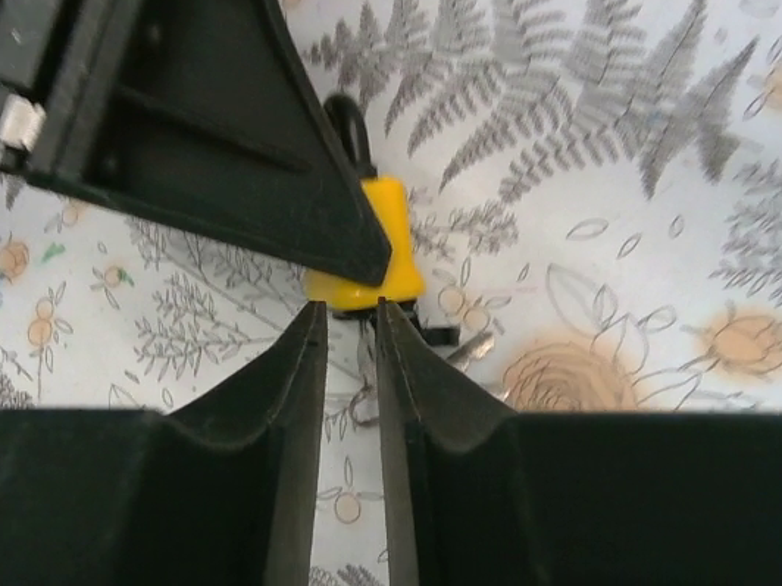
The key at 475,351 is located 59 millimeters from the end effector's fingertips.
